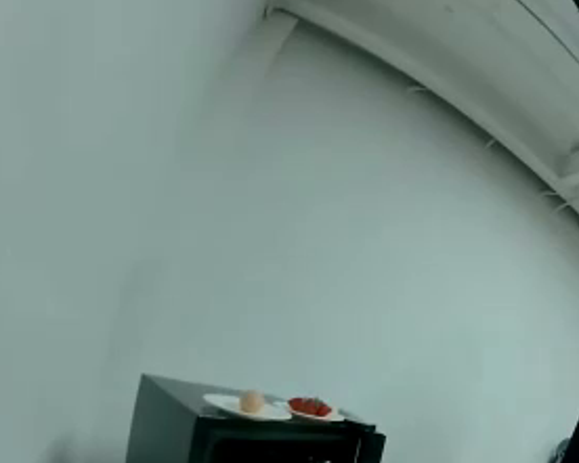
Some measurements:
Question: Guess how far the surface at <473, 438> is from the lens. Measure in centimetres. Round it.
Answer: approx. 120cm

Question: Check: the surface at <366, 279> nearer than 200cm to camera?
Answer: yes

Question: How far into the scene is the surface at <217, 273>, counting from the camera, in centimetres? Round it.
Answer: approx. 124cm

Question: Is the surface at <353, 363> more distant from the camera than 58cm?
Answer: yes

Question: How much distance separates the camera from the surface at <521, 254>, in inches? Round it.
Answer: approx. 67in

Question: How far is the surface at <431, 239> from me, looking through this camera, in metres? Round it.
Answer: approx. 1.54m

